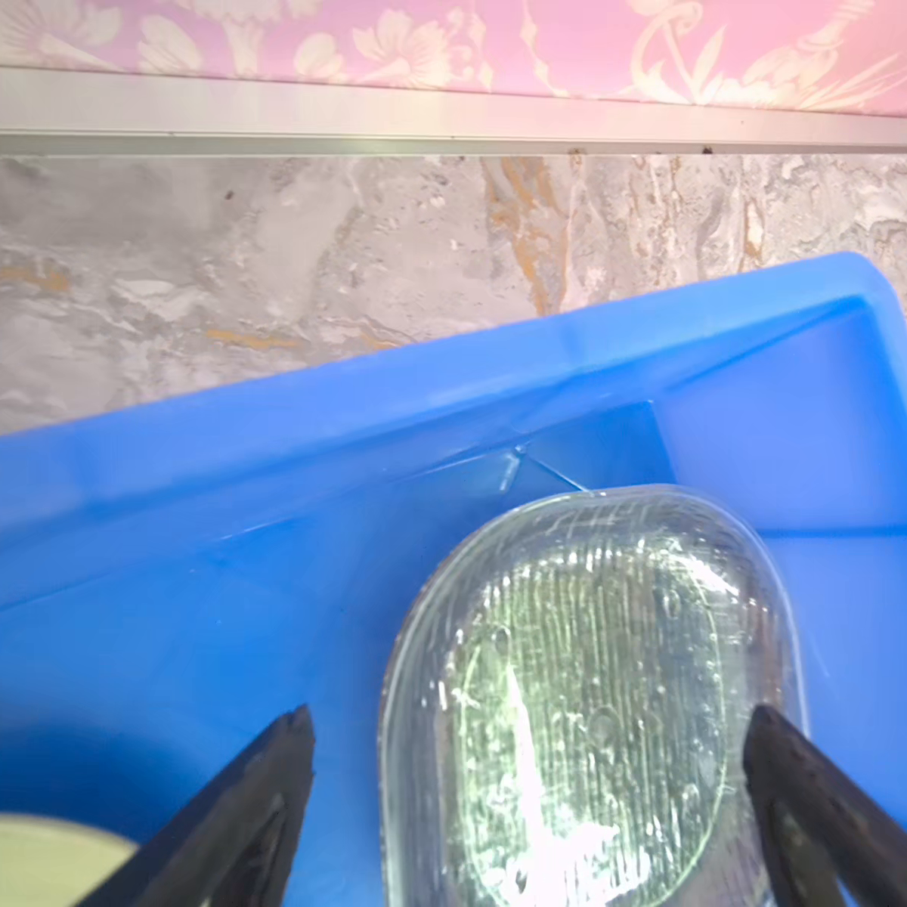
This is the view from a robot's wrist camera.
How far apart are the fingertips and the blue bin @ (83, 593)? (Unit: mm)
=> approx 123 millimetres
